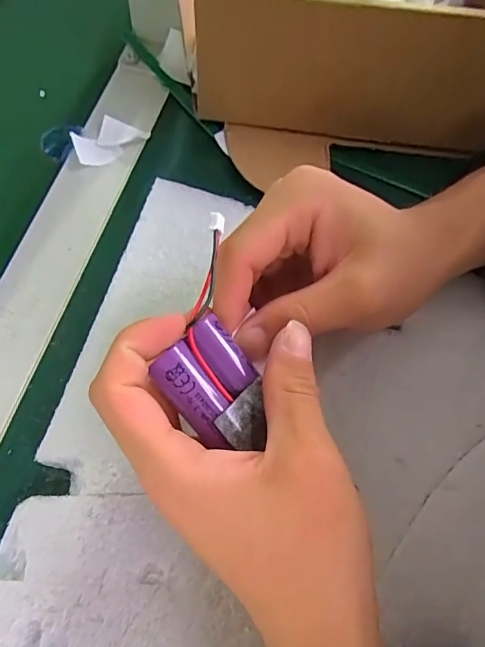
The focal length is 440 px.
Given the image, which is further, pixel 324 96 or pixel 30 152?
pixel 30 152

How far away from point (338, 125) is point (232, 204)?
9.4 centimetres

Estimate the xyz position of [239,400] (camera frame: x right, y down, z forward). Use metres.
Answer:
(-0.001, 0.031, 0.162)

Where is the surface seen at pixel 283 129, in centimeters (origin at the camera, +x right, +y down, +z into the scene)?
(2.5, -11.3, 33.0)

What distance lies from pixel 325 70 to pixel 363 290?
16.3 cm

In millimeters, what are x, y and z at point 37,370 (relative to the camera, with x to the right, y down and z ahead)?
(-109, 29, 231)

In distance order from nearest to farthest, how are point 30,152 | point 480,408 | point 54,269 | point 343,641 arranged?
point 343,641 < point 480,408 < point 54,269 < point 30,152

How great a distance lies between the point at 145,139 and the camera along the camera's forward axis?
0.318m

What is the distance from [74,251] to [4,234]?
1.822 ft

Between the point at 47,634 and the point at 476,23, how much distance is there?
356 millimetres

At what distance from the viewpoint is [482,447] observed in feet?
0.707

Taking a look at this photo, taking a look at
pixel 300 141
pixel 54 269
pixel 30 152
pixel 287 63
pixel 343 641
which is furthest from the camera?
pixel 30 152

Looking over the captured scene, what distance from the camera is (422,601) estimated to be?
17.4 centimetres

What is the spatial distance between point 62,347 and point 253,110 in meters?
0.190

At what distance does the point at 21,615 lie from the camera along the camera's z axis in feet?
0.509

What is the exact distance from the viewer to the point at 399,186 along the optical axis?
317 mm

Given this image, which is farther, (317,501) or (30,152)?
(30,152)

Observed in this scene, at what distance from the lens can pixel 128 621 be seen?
0.159 metres

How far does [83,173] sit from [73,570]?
237mm

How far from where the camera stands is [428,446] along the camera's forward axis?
8.48 inches

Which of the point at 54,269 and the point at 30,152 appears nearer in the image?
the point at 54,269

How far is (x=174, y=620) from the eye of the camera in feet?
0.527

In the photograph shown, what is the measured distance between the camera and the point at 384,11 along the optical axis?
271mm
